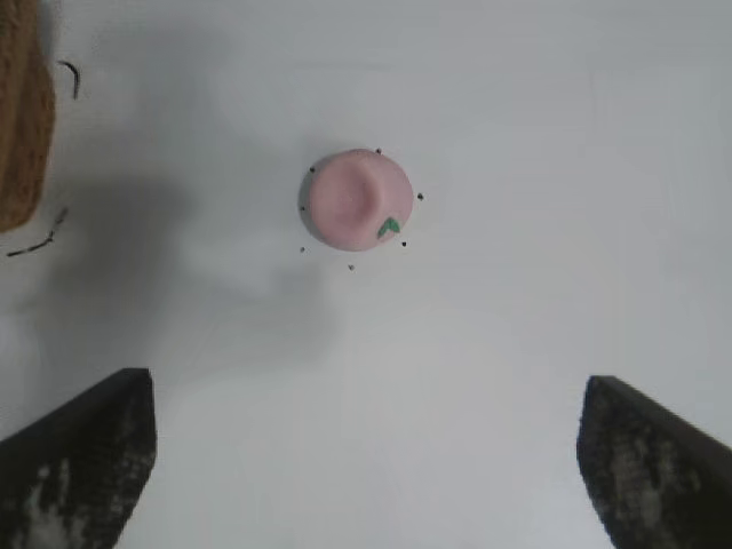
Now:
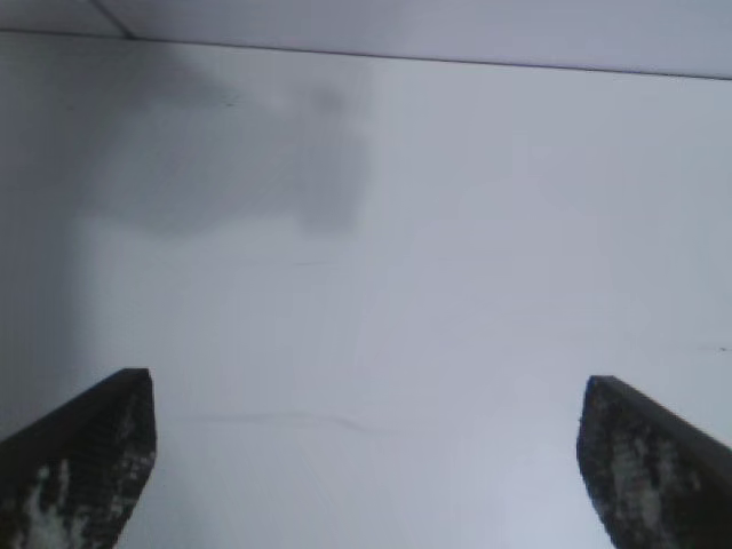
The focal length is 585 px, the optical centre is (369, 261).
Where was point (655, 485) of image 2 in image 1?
on the gripper
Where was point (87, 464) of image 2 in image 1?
on the gripper
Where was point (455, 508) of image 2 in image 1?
[490, 19]
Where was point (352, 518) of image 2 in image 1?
[388, 33]
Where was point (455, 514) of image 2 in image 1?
[490, 25]
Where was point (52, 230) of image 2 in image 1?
out of view
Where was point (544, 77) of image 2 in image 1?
out of view
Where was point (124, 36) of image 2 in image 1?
out of view
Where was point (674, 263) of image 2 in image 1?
out of view
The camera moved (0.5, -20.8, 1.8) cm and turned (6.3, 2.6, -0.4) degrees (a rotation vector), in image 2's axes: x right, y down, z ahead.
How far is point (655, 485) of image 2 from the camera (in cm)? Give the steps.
Same point in image 1: it moves with the camera, so can't triangulate
Estimated depth ≈ 9.5 cm
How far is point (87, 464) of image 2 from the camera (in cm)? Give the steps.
Same point in image 1: it moves with the camera, so can't triangulate
Estimated depth ≈ 9.4 cm
